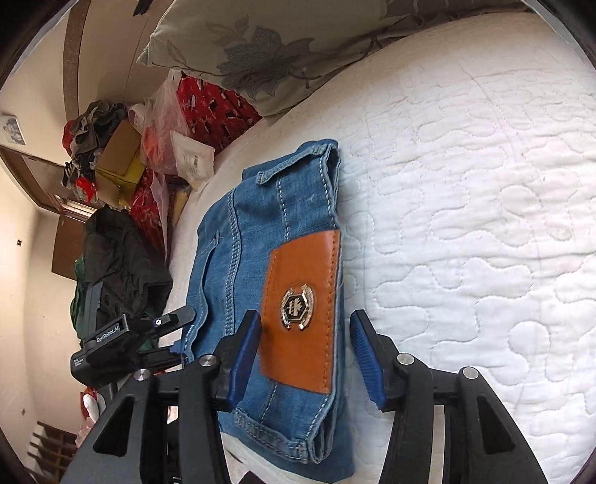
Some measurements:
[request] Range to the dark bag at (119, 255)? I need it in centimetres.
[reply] 57.4cm.
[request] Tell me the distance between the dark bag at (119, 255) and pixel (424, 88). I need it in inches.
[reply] 31.7in.
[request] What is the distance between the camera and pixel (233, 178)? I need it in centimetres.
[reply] 36.6cm.
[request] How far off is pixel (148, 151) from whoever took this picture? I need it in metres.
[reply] 0.602m.
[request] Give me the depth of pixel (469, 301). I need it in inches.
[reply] 3.2in.
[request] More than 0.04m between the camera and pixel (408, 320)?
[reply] Yes.
